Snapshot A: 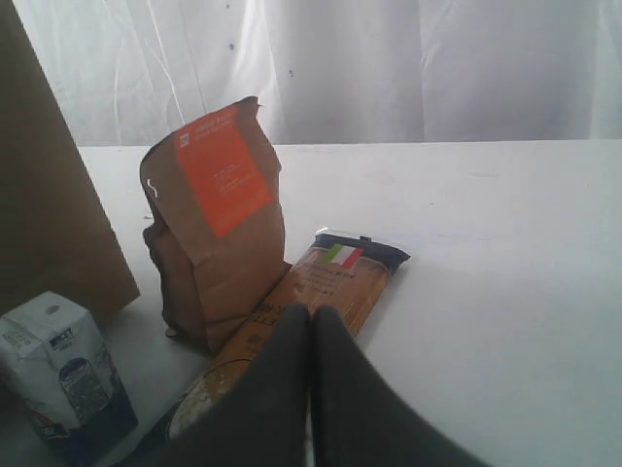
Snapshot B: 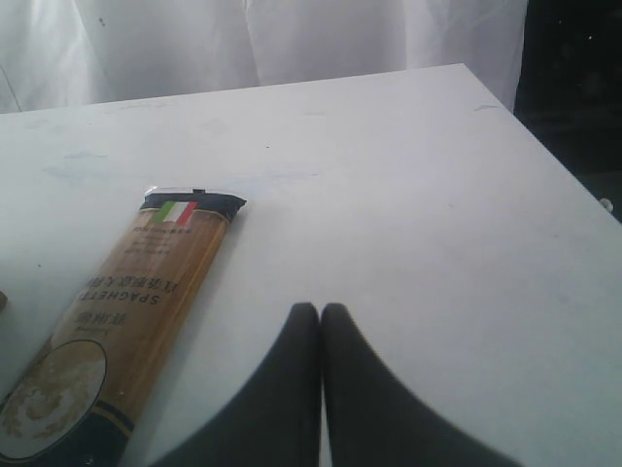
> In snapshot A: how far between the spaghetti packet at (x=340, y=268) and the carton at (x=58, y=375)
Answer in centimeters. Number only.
22.7
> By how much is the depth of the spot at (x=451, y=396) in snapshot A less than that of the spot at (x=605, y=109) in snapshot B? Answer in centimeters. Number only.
187.6
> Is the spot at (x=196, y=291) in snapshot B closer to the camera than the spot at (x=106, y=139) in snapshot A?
yep
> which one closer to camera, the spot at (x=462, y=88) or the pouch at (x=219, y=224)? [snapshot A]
pouch at (x=219, y=224)
